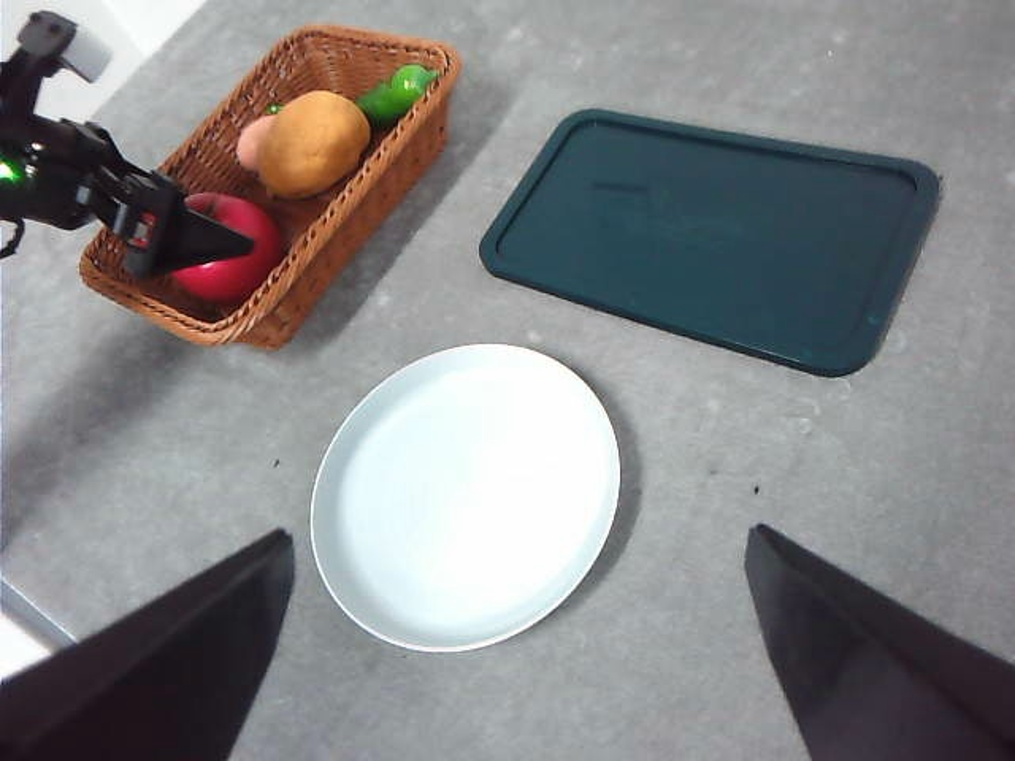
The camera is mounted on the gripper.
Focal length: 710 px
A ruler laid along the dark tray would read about 10.4 inches.
